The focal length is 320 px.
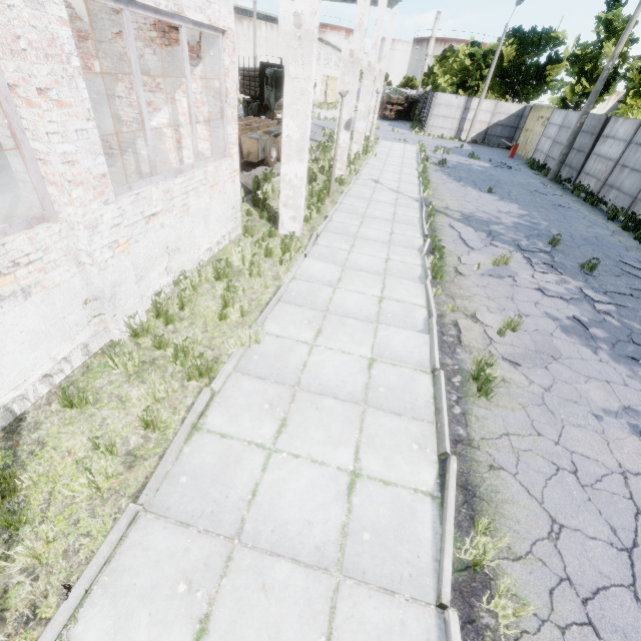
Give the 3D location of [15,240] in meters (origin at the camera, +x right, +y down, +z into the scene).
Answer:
(-3.19, -0.83, 3.36)

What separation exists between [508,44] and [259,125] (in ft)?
96.4

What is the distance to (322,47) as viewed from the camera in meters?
47.3

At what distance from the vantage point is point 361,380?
4902 millimetres

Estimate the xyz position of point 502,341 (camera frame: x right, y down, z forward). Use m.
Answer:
(3.46, 0.39, 6.10)

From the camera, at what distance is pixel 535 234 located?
452 inches

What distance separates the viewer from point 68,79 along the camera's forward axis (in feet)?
10.9

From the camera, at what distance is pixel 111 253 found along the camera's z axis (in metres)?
4.37

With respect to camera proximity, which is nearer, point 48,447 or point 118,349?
point 48,447

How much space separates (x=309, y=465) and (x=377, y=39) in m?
20.2

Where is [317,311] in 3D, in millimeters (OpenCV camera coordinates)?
(-48, -165, 6195)

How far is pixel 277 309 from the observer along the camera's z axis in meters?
6.10

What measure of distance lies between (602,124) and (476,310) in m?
19.6

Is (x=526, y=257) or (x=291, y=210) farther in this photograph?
(x=526, y=257)

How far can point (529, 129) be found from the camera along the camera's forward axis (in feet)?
94.0

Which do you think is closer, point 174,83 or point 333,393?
point 333,393

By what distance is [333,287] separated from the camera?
6.97 m

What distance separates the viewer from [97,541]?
9.63ft

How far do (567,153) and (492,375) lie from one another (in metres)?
22.1

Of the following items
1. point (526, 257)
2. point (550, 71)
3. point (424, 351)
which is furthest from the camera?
point (550, 71)

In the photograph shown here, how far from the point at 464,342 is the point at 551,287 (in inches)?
161

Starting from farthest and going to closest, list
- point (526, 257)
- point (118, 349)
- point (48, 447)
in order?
point (526, 257) → point (118, 349) → point (48, 447)

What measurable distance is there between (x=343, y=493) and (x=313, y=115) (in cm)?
3913
